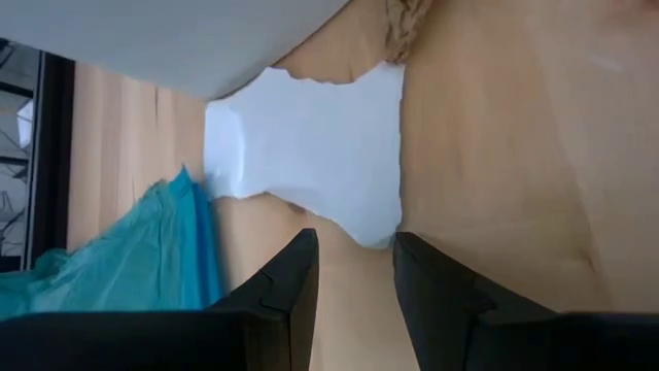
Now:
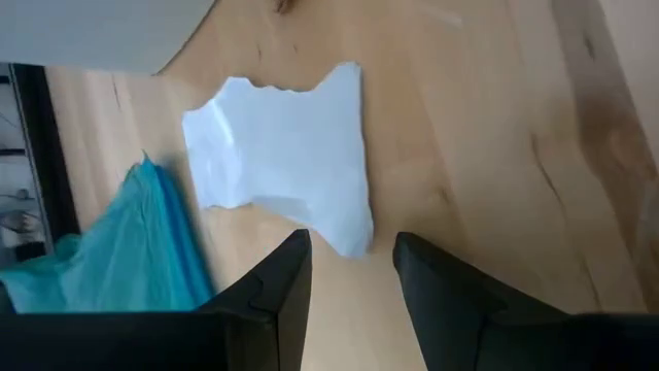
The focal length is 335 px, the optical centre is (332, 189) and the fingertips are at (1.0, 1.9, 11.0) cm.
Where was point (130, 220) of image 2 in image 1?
[142, 239]
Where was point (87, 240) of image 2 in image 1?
[78, 258]
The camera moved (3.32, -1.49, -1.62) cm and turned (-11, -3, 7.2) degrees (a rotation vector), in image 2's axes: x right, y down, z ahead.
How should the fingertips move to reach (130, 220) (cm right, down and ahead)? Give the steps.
Match in image 1: (142, 239)
Lens distortion: small
Without the rotation = (142, 239) rotated by (11, 3, -7.2) degrees = (171, 195)
Disparity in x = 171 - 130 = 41 px
Pixels from centre = 171 - 332 = -161 px
Depth = (focal length * move right - pixels from centre * move ahead) / disparity = (335 * 3.32 - (-161) * (-1.62)) / 41 = (1112.2 - 260.82) / 41 = 851.38 / 41 = 20.8 cm
Right of the camera = (x - centre x) * depth / focal length = (130 - 332) * 20.8 / 335 = -12.5 cm
Down from the camera = (y - centre y) * depth / focal length = (220 - 189) * 20.8 / 335 = 1.9 cm
From the fingertips = (right, down, depth) - fingertips = (-12.5, 1.9, 20.8) - (1.0, 1.9, 11.0) = (-13.5, 0.0, 9.8) cm
Between the fingers? no
